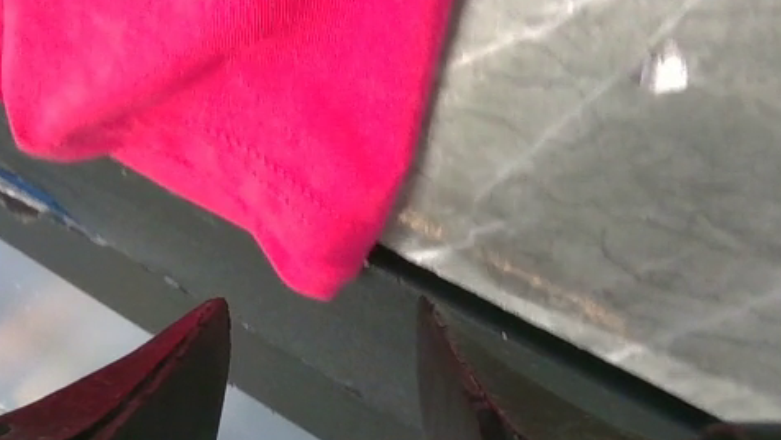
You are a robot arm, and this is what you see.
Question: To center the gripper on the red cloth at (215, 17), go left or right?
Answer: Left.

